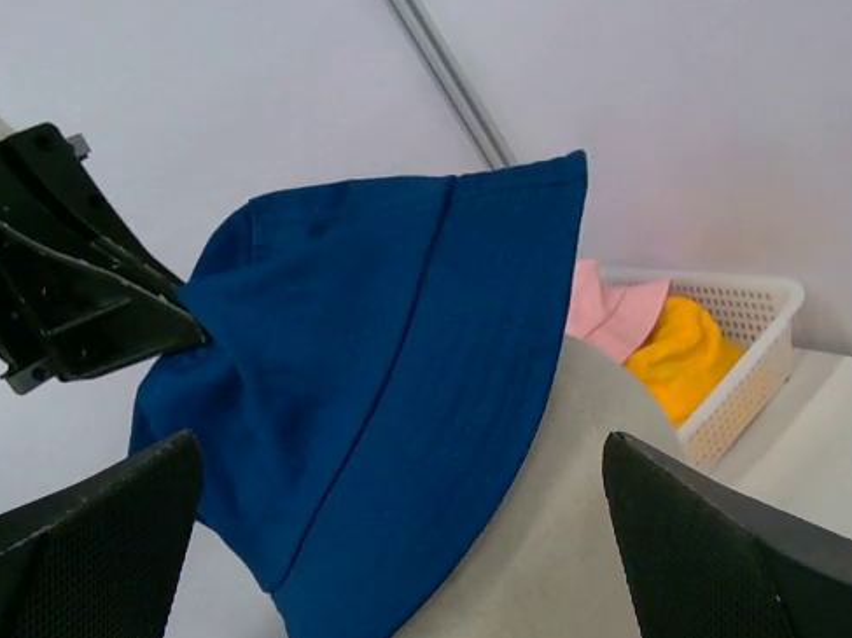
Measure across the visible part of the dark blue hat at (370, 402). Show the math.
Physical size ~ 11.6 cm
Edges: (212, 335), (519, 466)
Size in the image = sqrt((519 - 212)**2 + (466 - 335)**2) = 334 px
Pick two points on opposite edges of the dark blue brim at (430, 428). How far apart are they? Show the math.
Physical size ~ 5.2 cm
Edges: (378, 405), (519, 468)
Size in the image = sqrt((519 - 378)**2 + (468 - 405)**2) = 154 px
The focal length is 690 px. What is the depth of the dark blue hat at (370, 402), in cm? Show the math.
Depth = focal length * physical size / size in the image = 690 * 11.6 / 334 = 24.0 cm
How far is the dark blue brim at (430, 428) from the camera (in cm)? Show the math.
Depth = focal length * physical size / size in the image = 690 * 5.2 / 154 = 23.3 cm
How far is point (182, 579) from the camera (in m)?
0.872
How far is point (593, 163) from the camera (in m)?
0.830
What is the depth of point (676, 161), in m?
0.727
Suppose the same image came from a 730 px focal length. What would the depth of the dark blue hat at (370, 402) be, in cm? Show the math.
Depth = focal length * physical size / size in the image = 730 * 11.6 / 334 = 25.4 cm
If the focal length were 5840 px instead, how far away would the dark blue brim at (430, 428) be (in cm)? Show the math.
Depth = focal length * physical size / size in the image = 5840 * 5.2 / 154 = 197.2 cm
